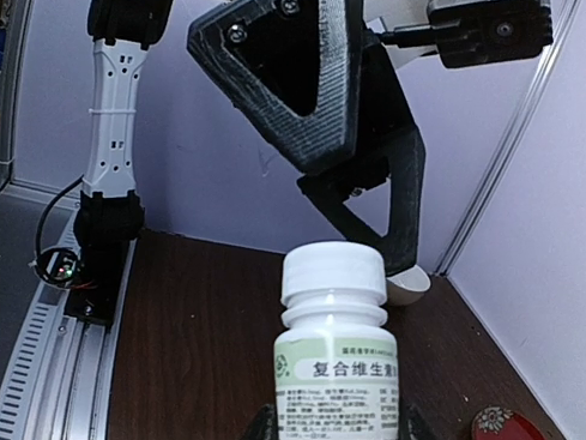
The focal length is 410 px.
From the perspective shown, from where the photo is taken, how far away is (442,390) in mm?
587

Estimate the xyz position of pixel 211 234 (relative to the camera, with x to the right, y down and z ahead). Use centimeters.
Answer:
(-16.3, 2.9, 80.2)

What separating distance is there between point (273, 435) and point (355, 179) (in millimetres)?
136

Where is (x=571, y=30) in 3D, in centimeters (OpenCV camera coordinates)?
(61.7, -42.6, 69.1)

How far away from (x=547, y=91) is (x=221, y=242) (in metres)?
0.789

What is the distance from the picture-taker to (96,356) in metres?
0.444

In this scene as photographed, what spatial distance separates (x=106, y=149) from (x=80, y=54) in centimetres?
26.6

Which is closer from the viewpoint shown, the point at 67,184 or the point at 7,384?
the point at 7,384

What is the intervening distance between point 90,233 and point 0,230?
9.22 inches

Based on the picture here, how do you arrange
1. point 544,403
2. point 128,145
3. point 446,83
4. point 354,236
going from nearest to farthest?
point 354,236 → point 128,145 → point 544,403 → point 446,83

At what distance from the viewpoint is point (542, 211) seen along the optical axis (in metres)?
0.733

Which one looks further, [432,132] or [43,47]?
[432,132]

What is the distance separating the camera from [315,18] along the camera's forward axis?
12.7 centimetres

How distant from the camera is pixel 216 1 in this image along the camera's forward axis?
59.0 cm

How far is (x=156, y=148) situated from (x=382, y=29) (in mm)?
604

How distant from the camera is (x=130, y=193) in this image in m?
0.495

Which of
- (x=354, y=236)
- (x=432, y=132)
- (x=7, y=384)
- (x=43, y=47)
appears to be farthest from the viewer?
(x=432, y=132)

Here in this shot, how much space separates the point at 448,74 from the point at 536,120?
0.810ft

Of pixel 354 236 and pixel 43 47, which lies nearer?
pixel 354 236

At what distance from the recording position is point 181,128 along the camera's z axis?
0.694 metres

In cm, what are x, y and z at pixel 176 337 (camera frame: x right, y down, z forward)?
(-16.0, 15.9, 52.4)

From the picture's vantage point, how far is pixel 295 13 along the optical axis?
0.127 meters

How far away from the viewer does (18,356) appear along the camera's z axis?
392 millimetres
